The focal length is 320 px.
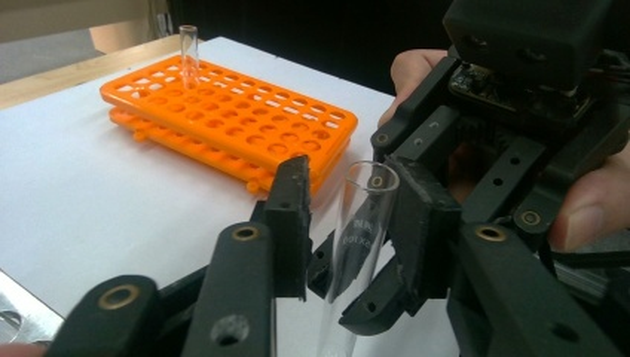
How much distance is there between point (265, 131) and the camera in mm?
306

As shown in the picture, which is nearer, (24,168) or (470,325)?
(470,325)

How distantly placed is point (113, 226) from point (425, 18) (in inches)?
37.92

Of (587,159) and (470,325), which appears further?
(587,159)

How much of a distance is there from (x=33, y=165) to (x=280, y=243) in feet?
1.096

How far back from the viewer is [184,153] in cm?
33.3

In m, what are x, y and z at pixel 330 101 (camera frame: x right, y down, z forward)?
(0.022, -0.108, 0.454)

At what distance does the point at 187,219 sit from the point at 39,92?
0.327m

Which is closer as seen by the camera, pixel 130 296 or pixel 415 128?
pixel 130 296

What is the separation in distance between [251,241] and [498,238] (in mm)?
53

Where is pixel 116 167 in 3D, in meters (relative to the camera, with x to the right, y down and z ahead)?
(-0.190, -0.011, 0.308)

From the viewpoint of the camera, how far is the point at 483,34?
0.333 ft

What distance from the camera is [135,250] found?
0.245 m

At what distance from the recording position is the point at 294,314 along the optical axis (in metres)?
0.225

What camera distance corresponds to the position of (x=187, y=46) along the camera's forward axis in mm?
295

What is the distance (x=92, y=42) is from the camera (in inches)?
78.01

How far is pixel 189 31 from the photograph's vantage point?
0.943 feet
